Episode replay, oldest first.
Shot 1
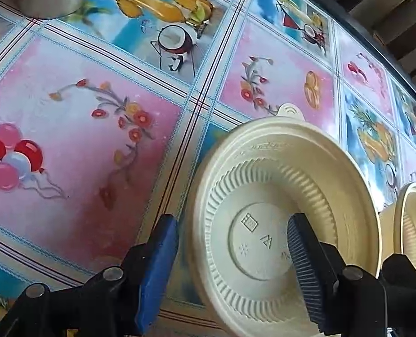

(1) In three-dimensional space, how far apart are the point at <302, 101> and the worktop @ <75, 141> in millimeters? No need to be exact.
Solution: 206mm.
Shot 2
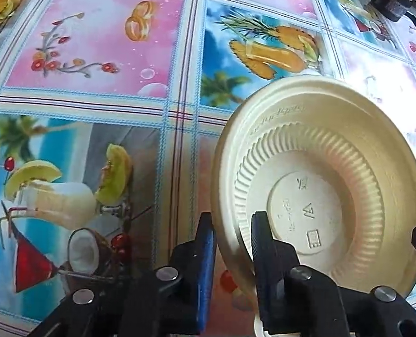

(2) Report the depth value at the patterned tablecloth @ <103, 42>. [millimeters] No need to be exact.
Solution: 185mm.
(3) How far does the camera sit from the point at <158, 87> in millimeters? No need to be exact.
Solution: 180mm.
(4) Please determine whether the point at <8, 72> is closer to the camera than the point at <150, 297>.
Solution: No.
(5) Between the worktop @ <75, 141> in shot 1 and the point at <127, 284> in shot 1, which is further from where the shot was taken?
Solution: The worktop @ <75, 141> in shot 1.
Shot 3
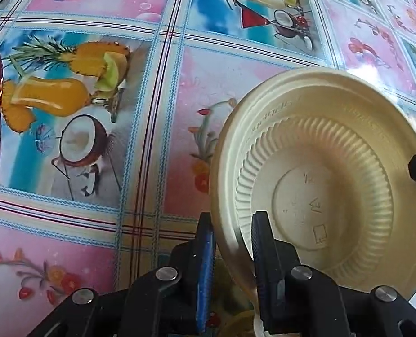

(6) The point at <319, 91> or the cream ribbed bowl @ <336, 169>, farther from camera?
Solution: The cream ribbed bowl @ <336, 169>.
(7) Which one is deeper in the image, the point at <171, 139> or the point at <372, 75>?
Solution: The point at <372, 75>.
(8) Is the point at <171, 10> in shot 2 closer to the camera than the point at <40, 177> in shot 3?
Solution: No.
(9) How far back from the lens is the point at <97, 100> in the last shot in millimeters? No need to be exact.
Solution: 162mm.
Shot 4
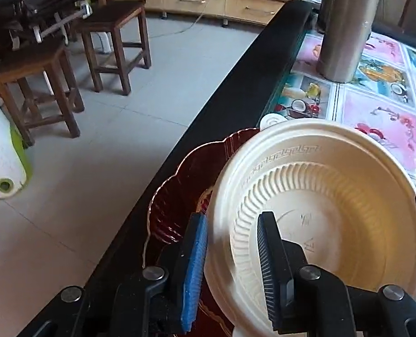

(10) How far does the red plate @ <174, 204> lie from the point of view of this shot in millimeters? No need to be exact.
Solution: 198mm.
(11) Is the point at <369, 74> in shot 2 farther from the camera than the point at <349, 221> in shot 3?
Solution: Yes.
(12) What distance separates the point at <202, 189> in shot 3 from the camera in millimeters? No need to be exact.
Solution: 159mm.
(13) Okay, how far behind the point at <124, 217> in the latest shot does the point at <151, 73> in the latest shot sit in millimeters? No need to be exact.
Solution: 587mm.
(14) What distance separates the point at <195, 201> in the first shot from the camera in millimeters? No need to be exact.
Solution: 124mm.
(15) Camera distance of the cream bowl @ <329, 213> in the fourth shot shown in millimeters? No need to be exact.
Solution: 172mm.
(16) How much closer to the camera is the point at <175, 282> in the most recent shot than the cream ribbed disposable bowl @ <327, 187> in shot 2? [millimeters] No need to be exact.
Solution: 98mm.
